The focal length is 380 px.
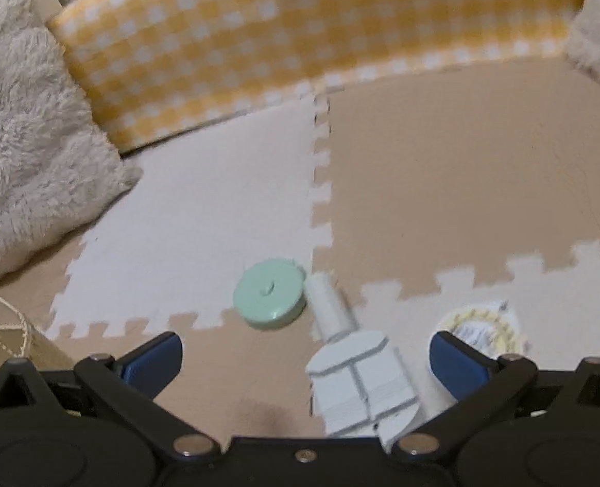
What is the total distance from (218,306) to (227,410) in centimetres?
8.0

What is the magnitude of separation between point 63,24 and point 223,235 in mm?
340

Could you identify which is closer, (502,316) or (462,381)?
(462,381)

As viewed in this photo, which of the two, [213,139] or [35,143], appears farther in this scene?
[213,139]

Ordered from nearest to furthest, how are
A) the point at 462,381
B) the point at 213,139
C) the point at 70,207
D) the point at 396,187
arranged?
the point at 462,381 → the point at 396,187 → the point at 70,207 → the point at 213,139

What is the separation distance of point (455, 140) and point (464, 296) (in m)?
0.155

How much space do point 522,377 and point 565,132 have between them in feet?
0.966

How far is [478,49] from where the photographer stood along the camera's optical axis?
37.1cm

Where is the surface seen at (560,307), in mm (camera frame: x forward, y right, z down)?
(183, 150, 37)

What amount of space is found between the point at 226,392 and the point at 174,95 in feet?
1.201

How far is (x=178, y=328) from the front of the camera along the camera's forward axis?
26.7 centimetres

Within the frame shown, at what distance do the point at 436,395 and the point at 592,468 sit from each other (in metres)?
0.149

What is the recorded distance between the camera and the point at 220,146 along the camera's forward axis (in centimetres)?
42.2

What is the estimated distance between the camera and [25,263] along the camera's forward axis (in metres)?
0.409

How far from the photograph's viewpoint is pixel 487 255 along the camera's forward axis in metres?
0.224

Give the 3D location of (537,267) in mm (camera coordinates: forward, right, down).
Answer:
(204, 146, 15)

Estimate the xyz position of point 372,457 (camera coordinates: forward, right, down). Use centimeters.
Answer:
(5.4, 1.1, 3.4)

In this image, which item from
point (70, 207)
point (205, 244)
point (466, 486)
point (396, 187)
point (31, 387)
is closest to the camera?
point (466, 486)

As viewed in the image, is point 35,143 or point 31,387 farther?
point 35,143

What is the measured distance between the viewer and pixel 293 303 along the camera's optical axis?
0.235m

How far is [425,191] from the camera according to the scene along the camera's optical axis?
27.6 cm

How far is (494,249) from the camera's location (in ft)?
0.736

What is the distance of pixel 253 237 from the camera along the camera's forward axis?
0.999 ft
